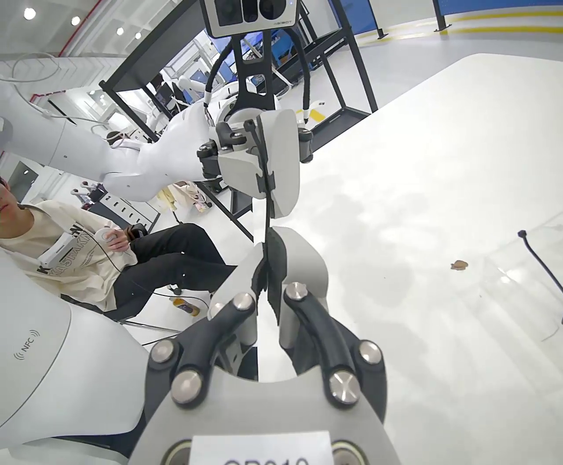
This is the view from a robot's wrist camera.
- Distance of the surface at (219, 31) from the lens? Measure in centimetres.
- about 14.3 centimetres
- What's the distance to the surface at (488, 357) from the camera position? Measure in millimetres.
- about 147 millimetres
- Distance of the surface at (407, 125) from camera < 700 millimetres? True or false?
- true
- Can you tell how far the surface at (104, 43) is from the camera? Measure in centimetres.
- about 309.5 centimetres
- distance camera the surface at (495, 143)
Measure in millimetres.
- about 247 millimetres
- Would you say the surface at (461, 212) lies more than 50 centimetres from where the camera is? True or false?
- false
